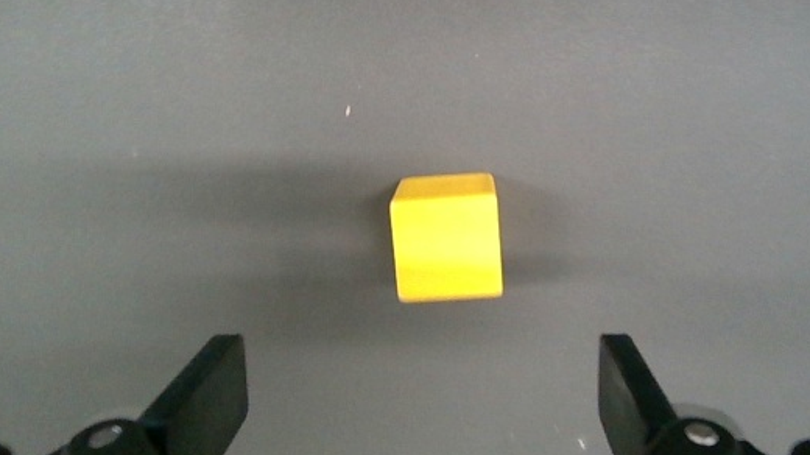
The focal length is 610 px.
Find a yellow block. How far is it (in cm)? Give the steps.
Pixel: (443, 217)
Opposite edges: (393, 241), (499, 234)
Span in the image = √((499 - 393)² + (241 - 234)²) = 106 px
Physical span ≈ 4.7 cm
Depth = focal length × physical span / span in the image = 610 × 4.7 / 106 = 27.0 cm
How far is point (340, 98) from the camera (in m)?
0.32
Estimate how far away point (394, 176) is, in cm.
32.6
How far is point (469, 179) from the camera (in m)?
0.31
